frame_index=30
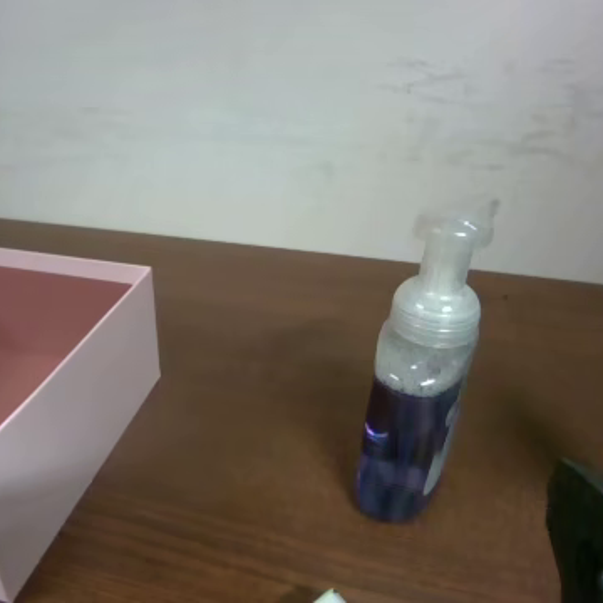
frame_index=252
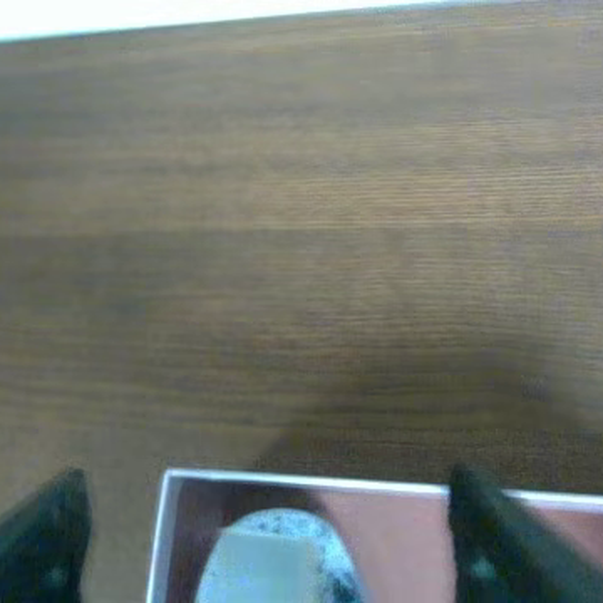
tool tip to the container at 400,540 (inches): 5.9
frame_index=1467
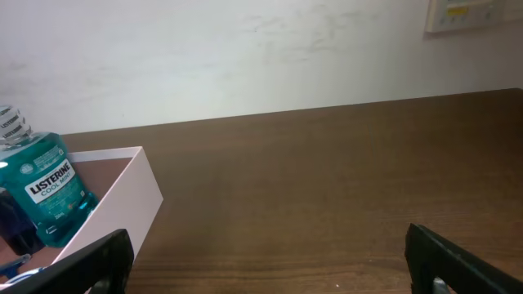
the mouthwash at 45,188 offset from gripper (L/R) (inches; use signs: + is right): -9.7
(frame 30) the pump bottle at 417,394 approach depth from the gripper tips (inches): 5.7
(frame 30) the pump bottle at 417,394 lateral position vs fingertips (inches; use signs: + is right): +3.1
